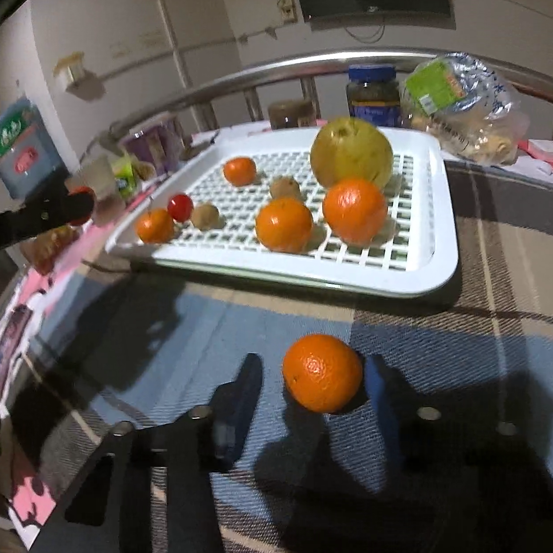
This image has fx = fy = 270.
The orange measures 3.8 centimeters across.
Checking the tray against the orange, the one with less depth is the orange.
